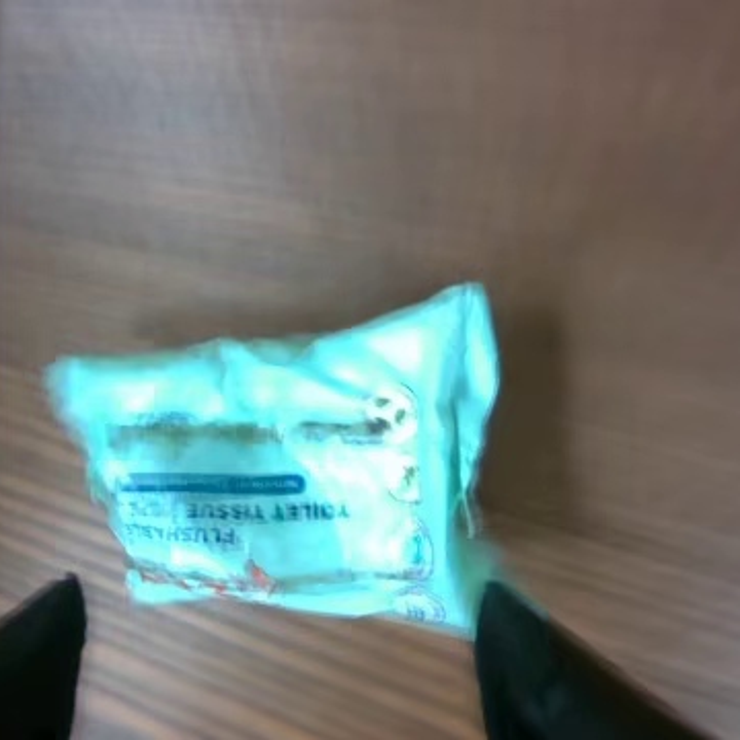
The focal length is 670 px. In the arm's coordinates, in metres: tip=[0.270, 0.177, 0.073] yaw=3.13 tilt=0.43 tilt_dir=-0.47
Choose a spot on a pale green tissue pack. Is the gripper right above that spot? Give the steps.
Pale green tissue pack: at (286, 484)
Where the gripper would land: (361, 493)
Gap right in the image ≈ -0.016 m
Gap up in the image ≈ 0.000 m
Image right, in the arm's axes = (cos(yaw), sin(yaw)) = (cos(3.13), sin(3.13)) = (-1.000, 0.012)
Image up, in the arm's axes = (-sin(yaw), cos(yaw)) = (-0.012, -1.000)
Move = gap right · image right + gap up · image up = -0.016 · (-1.000, 0.012) + 0.000 · (-0.012, -1.000) = (0.016, 0.000) m
New position = tip + move = (0.270, 0.177) + (0.016, 0.000) = (0.286, 0.177) m
Distance to move = √(0.016² + 0.000²) = 0.016 m
Lined up (within 0.02 m)? 0.016 < 0.02, so yes
